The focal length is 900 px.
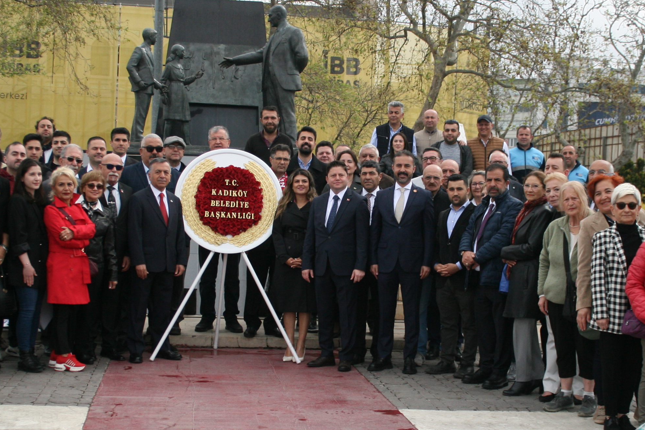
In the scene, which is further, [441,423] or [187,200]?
[187,200]

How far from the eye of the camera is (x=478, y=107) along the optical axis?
30488mm

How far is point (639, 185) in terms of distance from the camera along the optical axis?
1211 inches

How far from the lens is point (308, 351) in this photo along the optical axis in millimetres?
9939

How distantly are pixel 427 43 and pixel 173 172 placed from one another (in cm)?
1950

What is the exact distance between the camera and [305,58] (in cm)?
1269

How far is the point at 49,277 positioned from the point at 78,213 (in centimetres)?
65

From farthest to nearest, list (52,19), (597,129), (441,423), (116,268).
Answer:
1. (597,129)
2. (52,19)
3. (116,268)
4. (441,423)

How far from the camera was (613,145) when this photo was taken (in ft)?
159

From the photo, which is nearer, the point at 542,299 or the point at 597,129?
the point at 542,299

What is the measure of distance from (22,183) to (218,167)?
1.99 meters

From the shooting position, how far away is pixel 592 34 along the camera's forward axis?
28471 millimetres

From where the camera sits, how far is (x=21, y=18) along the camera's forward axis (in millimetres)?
32360

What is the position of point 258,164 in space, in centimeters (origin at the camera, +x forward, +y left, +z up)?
(939, 67, 52)

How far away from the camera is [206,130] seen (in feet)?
45.9

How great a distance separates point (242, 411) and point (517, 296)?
8.88 ft

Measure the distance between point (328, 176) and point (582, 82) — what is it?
70.0 ft

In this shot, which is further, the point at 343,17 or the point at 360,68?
the point at 360,68

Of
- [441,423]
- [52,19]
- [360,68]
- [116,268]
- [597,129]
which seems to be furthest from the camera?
[597,129]

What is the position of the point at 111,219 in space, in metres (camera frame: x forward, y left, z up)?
(8.89, 2.07, -0.04)

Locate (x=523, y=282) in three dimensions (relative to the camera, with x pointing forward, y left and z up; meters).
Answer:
(7.98, -1.79, -0.61)

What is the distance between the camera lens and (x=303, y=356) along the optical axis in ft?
30.7

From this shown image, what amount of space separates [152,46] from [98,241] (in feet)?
26.3
